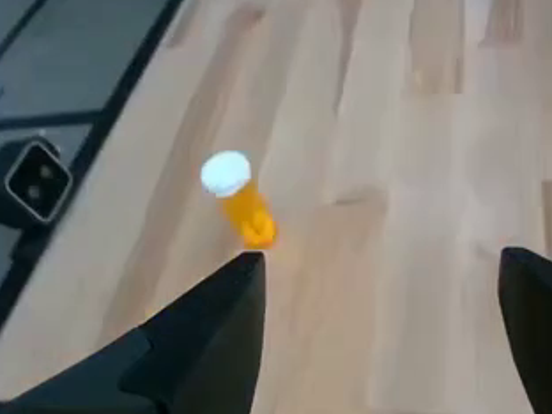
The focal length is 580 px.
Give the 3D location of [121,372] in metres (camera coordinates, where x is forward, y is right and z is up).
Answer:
(0.067, -0.017, -0.018)

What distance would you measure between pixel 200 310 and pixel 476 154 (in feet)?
0.95

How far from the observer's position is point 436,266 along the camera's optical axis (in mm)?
301

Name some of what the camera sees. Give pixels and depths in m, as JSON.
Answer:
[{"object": "bottle", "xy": [236, 200], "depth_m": 0.311}]

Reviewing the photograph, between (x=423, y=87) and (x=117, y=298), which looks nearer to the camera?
(x=117, y=298)

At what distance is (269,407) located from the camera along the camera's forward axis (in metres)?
0.28

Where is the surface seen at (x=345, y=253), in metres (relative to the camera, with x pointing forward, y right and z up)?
(0.325, 0.040, -0.026)

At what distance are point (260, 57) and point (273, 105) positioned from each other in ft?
0.21

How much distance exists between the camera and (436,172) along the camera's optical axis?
1.113ft

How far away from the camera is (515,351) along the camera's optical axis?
96 millimetres

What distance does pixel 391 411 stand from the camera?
0.861 ft

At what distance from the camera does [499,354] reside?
26.0 cm

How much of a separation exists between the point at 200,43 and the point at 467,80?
0.800 ft

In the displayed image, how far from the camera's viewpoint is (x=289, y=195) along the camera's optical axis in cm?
36.6

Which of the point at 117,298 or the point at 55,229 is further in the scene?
the point at 55,229

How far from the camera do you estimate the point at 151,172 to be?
421 millimetres

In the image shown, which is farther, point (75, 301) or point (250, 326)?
point (75, 301)

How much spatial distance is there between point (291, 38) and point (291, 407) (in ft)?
1.01
